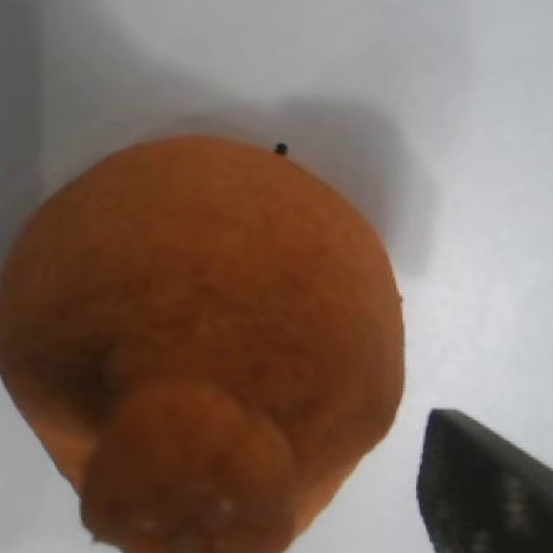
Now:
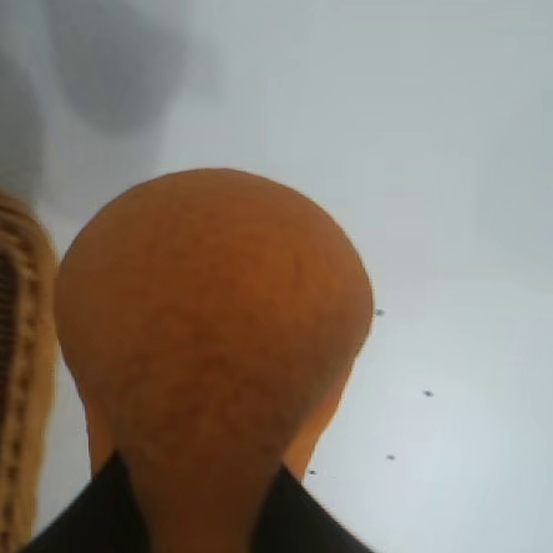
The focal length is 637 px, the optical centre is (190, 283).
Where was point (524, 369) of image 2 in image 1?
[545, 216]
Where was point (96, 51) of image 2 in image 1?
out of view
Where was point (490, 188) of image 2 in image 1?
out of view
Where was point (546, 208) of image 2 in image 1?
out of view
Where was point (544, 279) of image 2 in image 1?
out of view
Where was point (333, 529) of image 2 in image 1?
on the gripper
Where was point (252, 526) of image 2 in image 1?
on the gripper
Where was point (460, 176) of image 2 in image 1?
out of view
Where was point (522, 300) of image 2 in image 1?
[529, 68]
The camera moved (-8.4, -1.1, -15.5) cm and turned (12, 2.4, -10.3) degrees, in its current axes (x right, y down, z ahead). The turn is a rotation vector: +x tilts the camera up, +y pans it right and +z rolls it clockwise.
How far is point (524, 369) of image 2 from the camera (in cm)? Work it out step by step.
Match in image 1: (545, 216)
Lens distortion: small
Corrected for the turn = (545, 216) rotated by (-12, -2.4, 10.3) degrees = (508, 411)
Disparity in y = 411 - 369 = 42 px
Pixels from centre = 411 - 283 = 128 px
Depth = (focal length × move down - pixels from centre × move ahead) / disparity = (637 × (-1.1) - 128 × (-15.5)) / 42 = (-700.7 - (-1984)) / 42 = 1283.3 / 42 = 30.6 cm
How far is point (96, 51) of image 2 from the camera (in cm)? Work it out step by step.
Match in image 1: out of view, so can't triangulate
Depth ≈ 29.6 cm
